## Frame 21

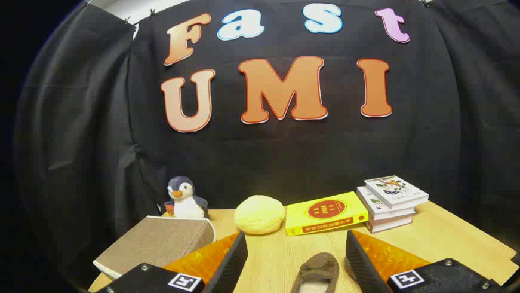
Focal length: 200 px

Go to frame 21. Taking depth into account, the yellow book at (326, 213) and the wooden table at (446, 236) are 418 millimeters apart.
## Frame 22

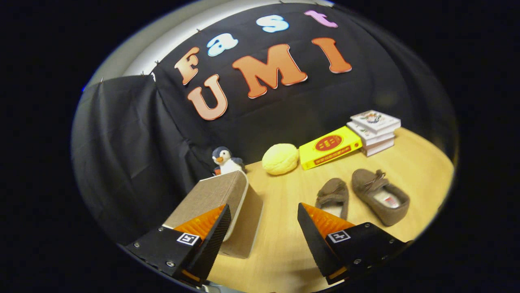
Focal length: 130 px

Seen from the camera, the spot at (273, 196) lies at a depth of 460 millimeters.
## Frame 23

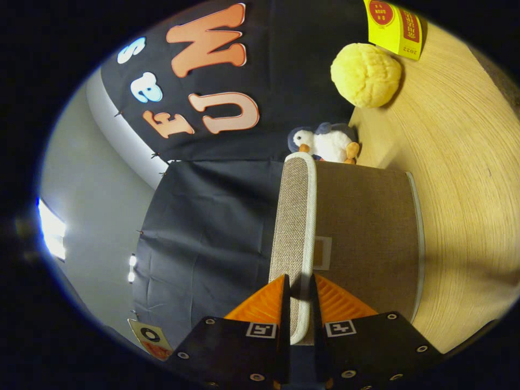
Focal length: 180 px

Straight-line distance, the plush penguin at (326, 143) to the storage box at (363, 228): 357 millimeters.
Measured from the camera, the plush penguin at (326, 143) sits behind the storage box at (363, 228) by 283 millimeters.
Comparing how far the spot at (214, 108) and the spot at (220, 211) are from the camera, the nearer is the spot at (214, 108).
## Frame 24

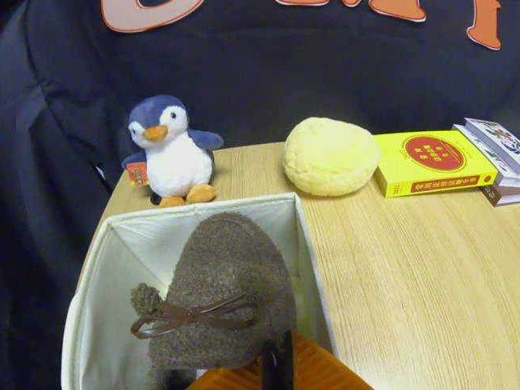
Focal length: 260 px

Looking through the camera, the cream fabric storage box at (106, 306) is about 189 millimeters away.
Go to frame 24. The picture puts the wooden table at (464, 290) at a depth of 265 millimeters.
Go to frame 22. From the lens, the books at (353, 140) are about 442 millimeters away.
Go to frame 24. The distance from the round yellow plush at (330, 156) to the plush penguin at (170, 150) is 257 millimeters.
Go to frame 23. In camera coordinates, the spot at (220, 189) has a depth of 1164 millimeters.
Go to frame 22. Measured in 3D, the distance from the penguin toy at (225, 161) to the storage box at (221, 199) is 387 millimeters.
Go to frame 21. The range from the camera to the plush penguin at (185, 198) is 653 millimeters.
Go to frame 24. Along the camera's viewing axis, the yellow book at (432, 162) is 426 millimeters out.
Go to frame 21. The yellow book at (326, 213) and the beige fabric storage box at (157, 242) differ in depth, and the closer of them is the beige fabric storage box.
